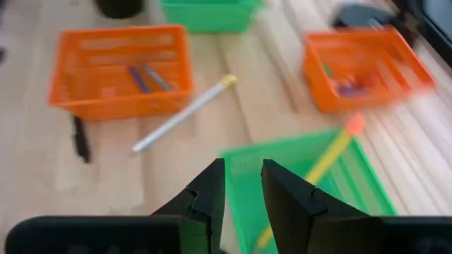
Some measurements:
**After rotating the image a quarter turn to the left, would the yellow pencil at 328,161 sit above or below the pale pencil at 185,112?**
Above

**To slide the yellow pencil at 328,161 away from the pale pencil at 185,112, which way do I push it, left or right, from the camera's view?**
Right

